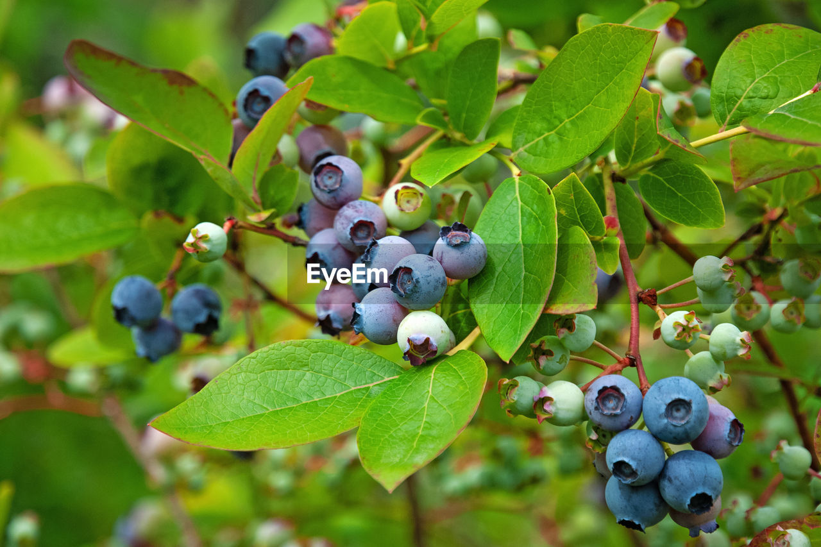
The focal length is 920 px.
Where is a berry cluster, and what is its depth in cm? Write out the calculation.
Position in the image: (155, 327)
Endpoints: (113, 309), (217, 319)
Size in pixels = sqrt((217 - 113)^2 + (319 - 309)^2) = 104 px
Actual size: about 3.1 cm
Distance = focal length * actual size / size in pixels = 920 * 3.1 / 104 = 27.4 cm
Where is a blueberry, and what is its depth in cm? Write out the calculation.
Position in the image: (675, 410)
Endpoints: (660, 379), (691, 440)
Size in pixels = sqrt((691 - 660)^2 + (440 - 379)^2) = 68 px
Actual size: about 1.4 cm
Distance = focal length * actual size / size in pixels = 920 * 1.4 / 68 = 18.9 cm
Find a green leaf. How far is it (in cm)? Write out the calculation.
Position in the image: (281, 397)
Endpoints: (154, 426), (400, 367)
Size in pixels = sqrt((400 - 154)^2 + (426 - 367)^2) = 253 px
Actual size: about 5.7 cm
Distance = focal length * actual size / size in pixels = 920 * 5.7 / 253 = 20.7 cm
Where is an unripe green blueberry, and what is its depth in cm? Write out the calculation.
Position in the image: (560, 403)
Endpoints: (533, 405), (584, 403)
Size in pixels = sqrt((584 - 533)^2 + (405 - 403)^2) = 51 px
Actual size: about 1.1 cm
Distance = focal length * actual size / size in pixels = 920 * 1.1 / 51 = 19.8 cm
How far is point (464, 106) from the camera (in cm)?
23.6
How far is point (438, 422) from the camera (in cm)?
19.4
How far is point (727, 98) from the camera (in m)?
0.22
